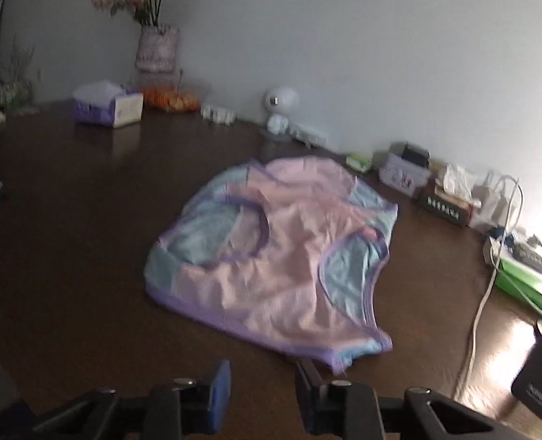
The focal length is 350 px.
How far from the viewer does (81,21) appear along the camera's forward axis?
1363 millimetres

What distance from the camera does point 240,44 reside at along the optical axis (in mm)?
929

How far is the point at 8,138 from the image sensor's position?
60.7 centimetres

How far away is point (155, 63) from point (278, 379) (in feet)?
3.42

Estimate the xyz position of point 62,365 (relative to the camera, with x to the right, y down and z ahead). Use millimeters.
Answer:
(-154, 100, 211)

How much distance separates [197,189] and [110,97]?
1.224 ft

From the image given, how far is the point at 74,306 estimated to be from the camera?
264mm

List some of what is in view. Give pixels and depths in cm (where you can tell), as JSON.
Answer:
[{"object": "tissue box", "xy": [107, 104], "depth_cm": 68.6}, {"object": "dark wooden table", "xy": [83, 204], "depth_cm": 41.4}, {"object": "flower vase", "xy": [156, 48], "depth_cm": 97.7}, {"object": "white cable", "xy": [482, 301]}, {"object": "white round figurine", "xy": [279, 111], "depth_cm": 81.4}]

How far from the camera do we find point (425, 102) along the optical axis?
0.71 metres

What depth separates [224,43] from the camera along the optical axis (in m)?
0.95

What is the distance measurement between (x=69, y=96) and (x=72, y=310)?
173.3cm

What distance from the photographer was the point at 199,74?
3.393 ft

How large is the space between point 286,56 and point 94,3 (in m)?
0.63

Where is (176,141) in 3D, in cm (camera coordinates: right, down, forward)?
(-18.9, -16.3, 69.2)

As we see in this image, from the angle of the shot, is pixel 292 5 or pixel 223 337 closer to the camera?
pixel 223 337

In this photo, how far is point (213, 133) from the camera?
2.596 ft

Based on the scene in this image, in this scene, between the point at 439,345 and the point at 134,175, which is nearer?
the point at 439,345

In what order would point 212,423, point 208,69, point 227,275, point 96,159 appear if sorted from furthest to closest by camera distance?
point 208,69 → point 96,159 → point 227,275 → point 212,423
